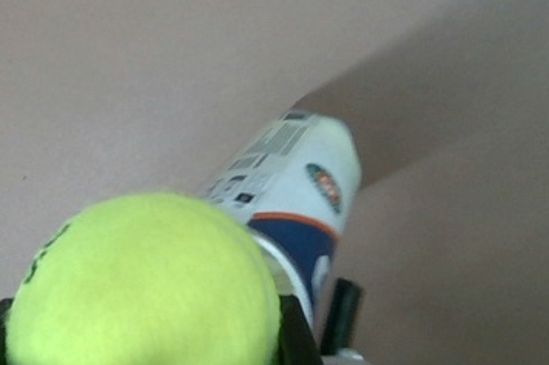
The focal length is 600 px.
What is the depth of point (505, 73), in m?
0.363
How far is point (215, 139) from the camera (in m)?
0.442
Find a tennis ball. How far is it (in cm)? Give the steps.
Pixel: (145, 316)
Opposite edges: (6, 331), (278, 331)
Size in pixels = 278 - 6 = 272 px
True size ≈ 5.9 cm
Distance from the camera = focal length * true size / size in pixels = 600 * 5.9 / 272 = 13.0 cm
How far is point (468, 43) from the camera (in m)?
0.367
